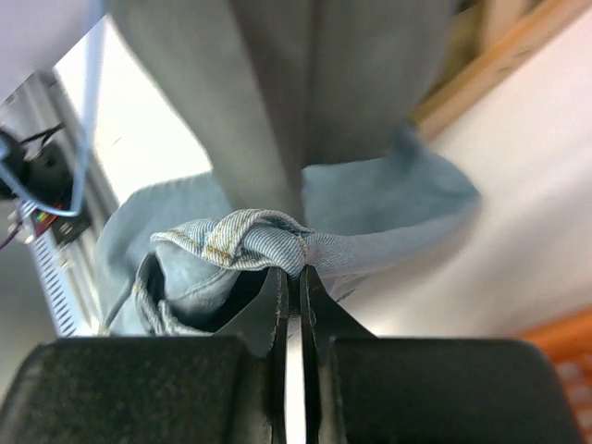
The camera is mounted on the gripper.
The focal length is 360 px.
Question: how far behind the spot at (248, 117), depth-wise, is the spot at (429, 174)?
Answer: The spot at (429, 174) sits 185 millimeters further back.

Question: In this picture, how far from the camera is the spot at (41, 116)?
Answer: I'd say 667 millimeters.

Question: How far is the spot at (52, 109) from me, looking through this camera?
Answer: It's about 663 millimeters away.

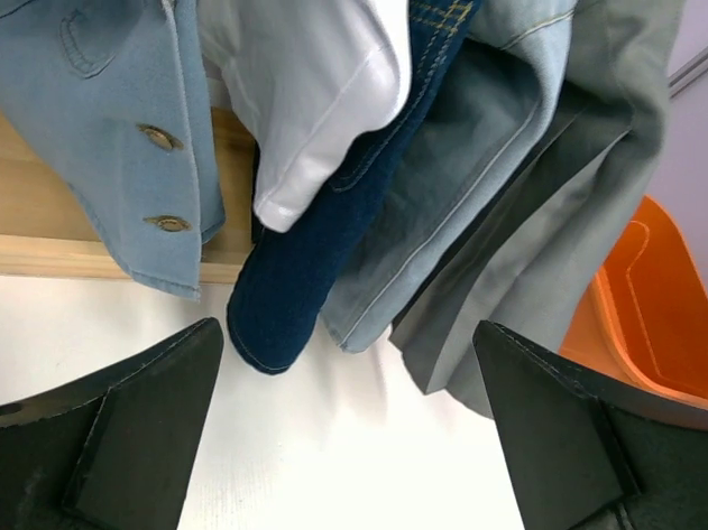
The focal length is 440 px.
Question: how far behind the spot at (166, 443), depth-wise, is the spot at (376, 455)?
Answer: The spot at (376, 455) sits 396 millimeters further back.

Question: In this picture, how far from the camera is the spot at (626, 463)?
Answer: I'd say 67 millimeters.

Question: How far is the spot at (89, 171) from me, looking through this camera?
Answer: It's about 289 millimeters away.

